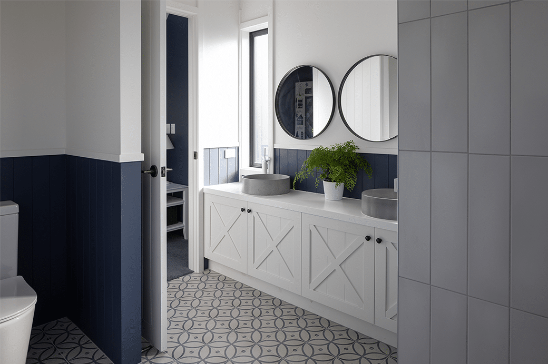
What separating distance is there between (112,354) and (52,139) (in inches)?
53.2

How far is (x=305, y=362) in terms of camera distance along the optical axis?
2.16 meters

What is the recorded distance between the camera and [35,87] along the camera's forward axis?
2.38 metres

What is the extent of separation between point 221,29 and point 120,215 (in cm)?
212

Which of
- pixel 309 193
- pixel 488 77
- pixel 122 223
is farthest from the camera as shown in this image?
pixel 309 193

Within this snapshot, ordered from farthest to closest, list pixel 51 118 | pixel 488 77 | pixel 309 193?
pixel 309 193, pixel 51 118, pixel 488 77

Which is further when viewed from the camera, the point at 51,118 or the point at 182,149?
the point at 182,149

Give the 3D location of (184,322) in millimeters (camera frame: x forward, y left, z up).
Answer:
(2607, 592, -925)

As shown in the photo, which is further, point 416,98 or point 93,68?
point 93,68

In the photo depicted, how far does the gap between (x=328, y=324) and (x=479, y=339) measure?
67.6 inches

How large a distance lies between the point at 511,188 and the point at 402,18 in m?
0.52

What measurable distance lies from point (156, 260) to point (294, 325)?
1000 mm

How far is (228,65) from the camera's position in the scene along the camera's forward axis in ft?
11.6

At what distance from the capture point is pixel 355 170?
9.11 ft

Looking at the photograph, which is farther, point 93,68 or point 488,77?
point 93,68

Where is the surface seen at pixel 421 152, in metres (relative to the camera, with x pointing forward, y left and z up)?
(1.05, -0.39, 0.08)

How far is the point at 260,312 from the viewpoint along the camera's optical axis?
2760 mm

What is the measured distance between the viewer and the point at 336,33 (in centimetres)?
289

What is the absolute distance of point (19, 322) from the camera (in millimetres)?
1732

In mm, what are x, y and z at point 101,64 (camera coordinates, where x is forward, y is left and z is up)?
(2084, 908, 620)

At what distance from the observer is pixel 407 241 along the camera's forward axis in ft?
3.58

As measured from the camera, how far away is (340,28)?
9.39ft

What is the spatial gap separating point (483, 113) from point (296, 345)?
183 centimetres
